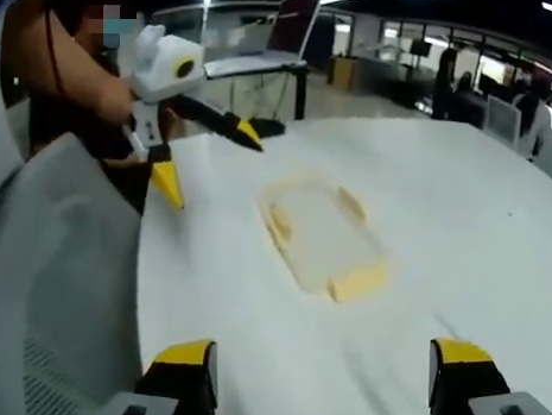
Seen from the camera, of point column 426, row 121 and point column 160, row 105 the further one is point column 426, row 121.
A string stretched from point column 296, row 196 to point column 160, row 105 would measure 22.1 centimetres.
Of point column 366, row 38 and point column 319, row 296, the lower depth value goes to point column 319, row 296.
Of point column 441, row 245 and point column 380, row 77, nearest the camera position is point column 441, row 245.
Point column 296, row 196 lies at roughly 35.7 centimetres from the camera.
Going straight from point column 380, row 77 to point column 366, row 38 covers 106.3 centimetres.
